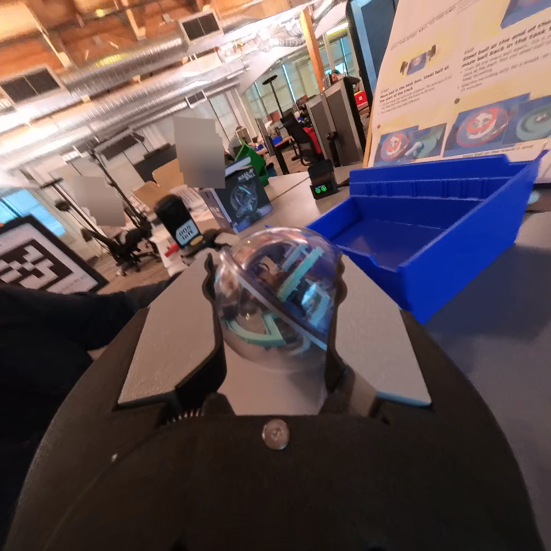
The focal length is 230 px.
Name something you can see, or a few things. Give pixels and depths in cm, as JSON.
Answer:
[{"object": "dark box", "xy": [241, 199], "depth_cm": 77.5}, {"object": "poster", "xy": [462, 89], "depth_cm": 31.9}, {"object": "maze ball", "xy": [277, 298], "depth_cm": 14.6}]

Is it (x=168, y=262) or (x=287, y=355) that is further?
(x=168, y=262)

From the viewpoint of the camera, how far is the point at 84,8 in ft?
11.010

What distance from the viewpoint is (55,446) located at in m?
0.051

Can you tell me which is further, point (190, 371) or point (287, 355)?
point (287, 355)

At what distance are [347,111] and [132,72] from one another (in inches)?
187.96

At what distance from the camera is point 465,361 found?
209mm

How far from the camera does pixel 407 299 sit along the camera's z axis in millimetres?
219

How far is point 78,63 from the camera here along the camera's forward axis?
3379 mm

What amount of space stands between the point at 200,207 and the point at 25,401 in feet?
4.878

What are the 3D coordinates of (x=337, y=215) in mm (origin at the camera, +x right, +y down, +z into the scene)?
(130, -126, 484)

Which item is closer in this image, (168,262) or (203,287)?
(203,287)

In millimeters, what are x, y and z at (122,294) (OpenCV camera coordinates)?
(-321, 41, 484)

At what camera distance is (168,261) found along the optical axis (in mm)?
882

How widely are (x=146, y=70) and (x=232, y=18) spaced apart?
1.827 meters

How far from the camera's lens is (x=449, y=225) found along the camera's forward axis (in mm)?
348

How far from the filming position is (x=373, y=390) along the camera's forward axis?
6.2 cm

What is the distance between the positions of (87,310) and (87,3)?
5.458 m
